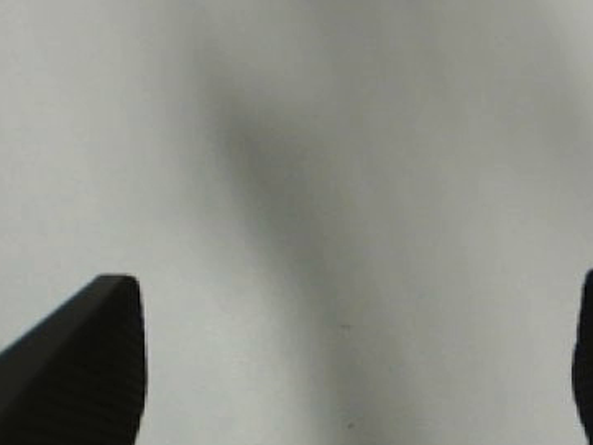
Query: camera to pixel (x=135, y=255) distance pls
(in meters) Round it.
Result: 0.27 m
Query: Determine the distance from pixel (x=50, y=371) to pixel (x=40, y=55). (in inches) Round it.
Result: 8 in
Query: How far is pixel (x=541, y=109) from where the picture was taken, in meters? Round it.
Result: 0.26 m
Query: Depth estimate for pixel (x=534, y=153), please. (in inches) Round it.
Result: 10 in
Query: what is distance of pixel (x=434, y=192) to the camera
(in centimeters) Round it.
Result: 27 cm
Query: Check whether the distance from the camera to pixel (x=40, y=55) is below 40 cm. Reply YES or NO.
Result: YES
